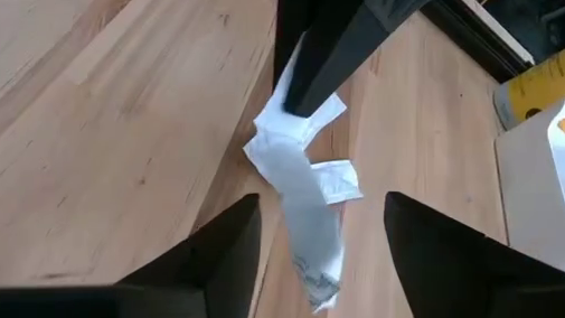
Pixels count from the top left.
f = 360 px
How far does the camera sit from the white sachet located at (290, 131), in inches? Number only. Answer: 4.4
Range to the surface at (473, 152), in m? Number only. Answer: 0.371
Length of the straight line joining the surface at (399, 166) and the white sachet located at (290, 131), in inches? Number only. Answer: 7.9
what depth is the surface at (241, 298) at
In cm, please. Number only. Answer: 8.1
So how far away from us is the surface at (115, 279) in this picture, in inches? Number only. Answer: 6.0
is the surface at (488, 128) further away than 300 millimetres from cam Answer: yes
